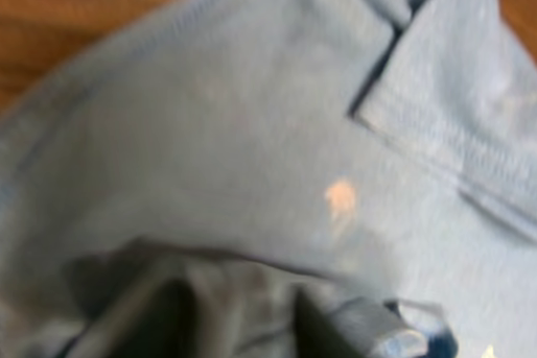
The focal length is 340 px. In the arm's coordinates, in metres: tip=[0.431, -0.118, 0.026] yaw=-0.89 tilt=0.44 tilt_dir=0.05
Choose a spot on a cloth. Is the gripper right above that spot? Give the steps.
Cloth: pixel (310, 129)
Where the gripper would land: (216, 259)
Gap right in the image ~ 0.036 m
Gap up in the image ~ 0.048 m
Image right, in the arm's axes = (cos(yaw), sin(yaw)) = (cos(-0.89), sin(-0.89)) = (0.629, -0.777)
Image up, in the arm's axes = (-sin(yaw), cos(yaw)) = (0.777, 0.629)
Move = gap right * image right + gap up * image up = 0.036 * (0.629, -0.777) + 0.048 * (0.777, 0.629) = (0.060, 0.002) m
New position = tip + move = (0.431, -0.118) + (0.060, 0.002) = (0.491, -0.116) m
Distance to move = sqrt(0.060**2 + 0.002**2) = 0.060 m
Lined up (within 0.02 m)? 0.060 >= 0.02, so no
